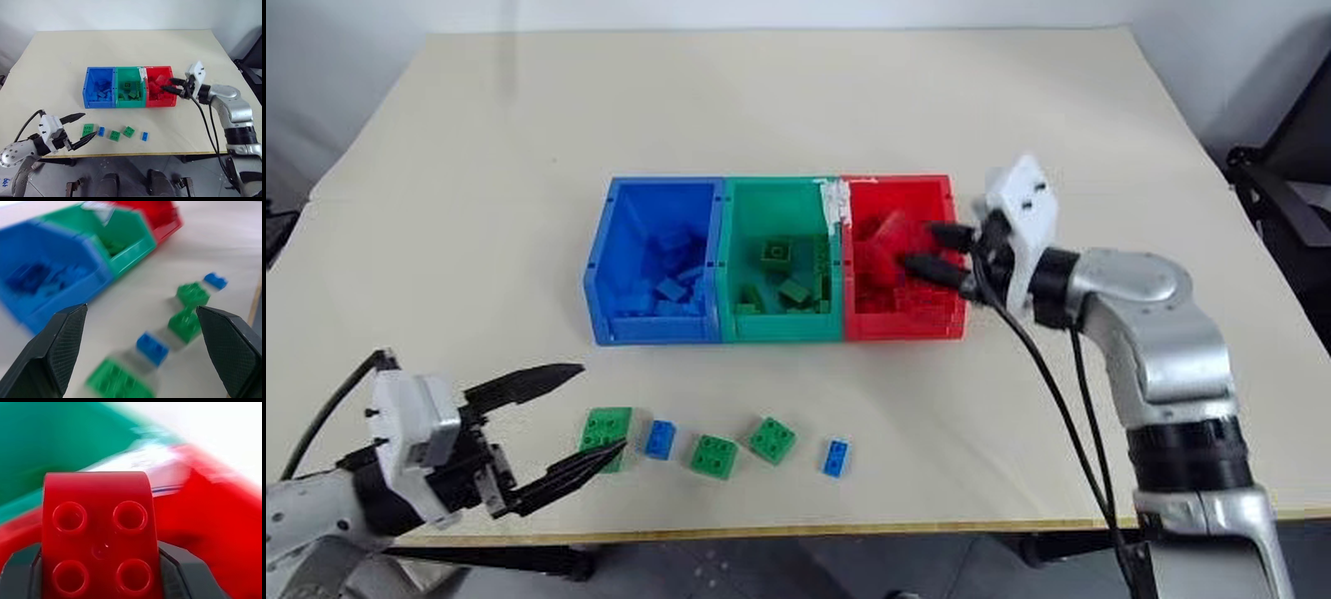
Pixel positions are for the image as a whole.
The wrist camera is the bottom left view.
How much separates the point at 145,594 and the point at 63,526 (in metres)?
0.027

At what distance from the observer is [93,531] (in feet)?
0.269

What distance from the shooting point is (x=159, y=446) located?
0.648 ft

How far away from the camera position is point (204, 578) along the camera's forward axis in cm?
7.1

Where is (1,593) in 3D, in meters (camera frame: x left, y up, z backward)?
(0.026, -0.019, -0.061)

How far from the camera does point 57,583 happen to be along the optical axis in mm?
75

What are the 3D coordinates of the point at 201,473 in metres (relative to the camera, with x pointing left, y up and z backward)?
(-0.038, 0.015, -0.186)

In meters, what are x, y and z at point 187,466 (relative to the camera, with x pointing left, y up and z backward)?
(-0.031, 0.019, -0.190)

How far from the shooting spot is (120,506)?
8.5 cm

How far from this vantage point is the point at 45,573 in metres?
0.076

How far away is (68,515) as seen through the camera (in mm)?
83

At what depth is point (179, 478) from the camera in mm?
191

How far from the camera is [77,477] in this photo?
0.297ft
